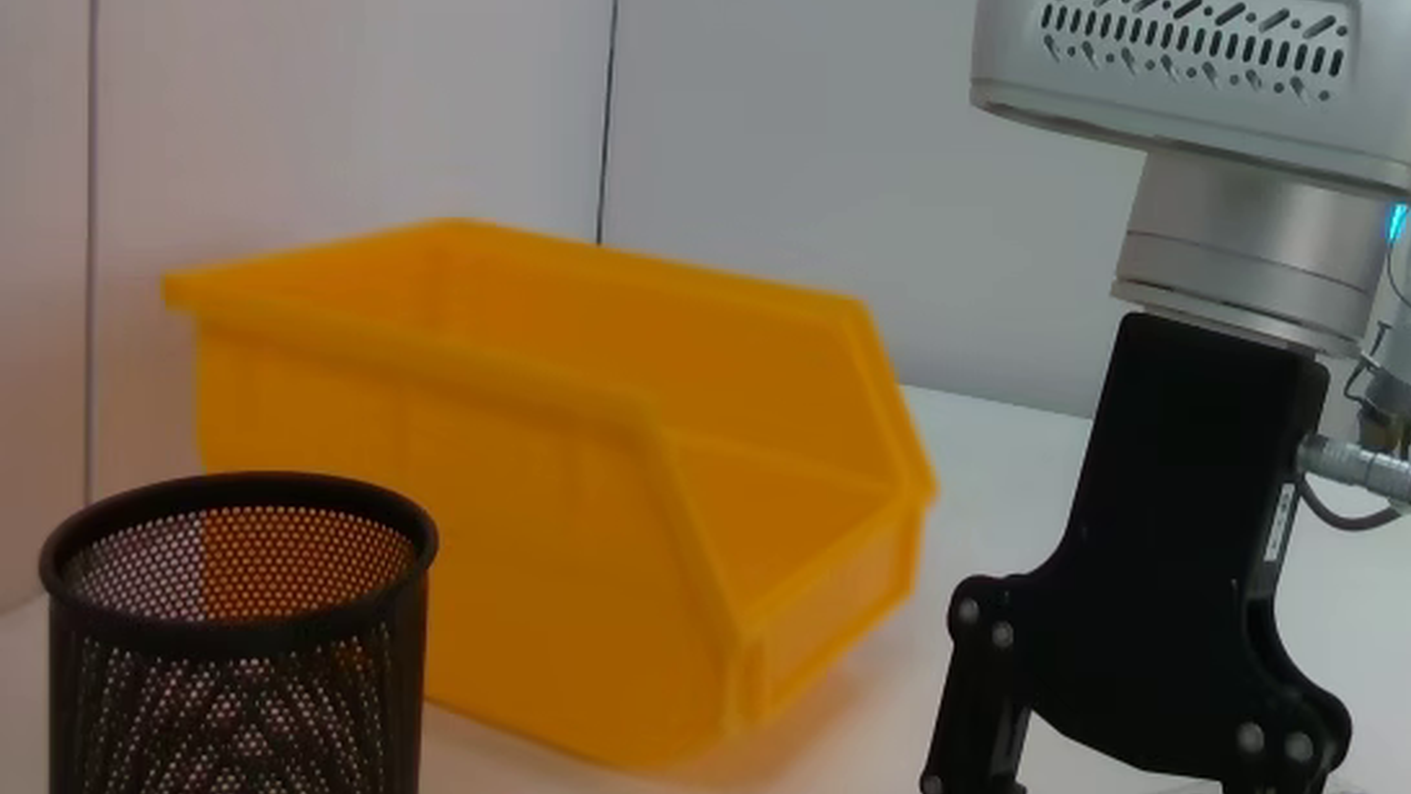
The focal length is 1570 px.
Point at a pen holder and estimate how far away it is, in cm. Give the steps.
Pixel: (233, 642)
Endpoints: (50, 634), (427, 634)
Span in pixels = 427 - 50 = 377 px
Actual span ~ 7.7 cm
Distance = focal length * actual span / span in pixels = 1570 * 7.7 / 377 = 32.1 cm
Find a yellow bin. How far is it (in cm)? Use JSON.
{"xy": [556, 487], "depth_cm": 44.6}
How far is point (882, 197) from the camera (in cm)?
88.8
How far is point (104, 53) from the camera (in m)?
0.534
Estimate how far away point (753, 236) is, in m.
0.909
